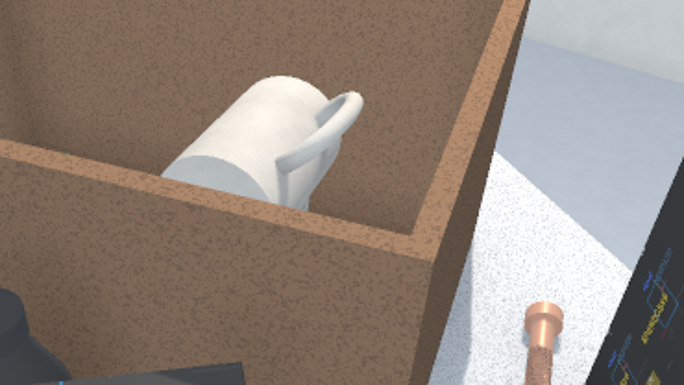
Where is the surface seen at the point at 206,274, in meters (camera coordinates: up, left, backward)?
(-0.033, 0.055, -0.326)

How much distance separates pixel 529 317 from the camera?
56.1 centimetres

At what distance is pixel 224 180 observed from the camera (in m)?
0.403

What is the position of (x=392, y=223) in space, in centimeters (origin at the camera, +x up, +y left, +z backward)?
(-2.5, -3.9, -65.4)

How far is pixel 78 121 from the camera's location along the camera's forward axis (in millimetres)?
690

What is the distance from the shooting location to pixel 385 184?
0.636 m

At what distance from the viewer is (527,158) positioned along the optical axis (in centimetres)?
248.9

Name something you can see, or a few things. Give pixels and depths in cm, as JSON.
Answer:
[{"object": "bolt", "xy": [540, 352], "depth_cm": 53.3}]

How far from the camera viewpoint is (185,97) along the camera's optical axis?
64.4 centimetres

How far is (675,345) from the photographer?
43.9cm

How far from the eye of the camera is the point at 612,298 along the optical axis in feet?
1.997
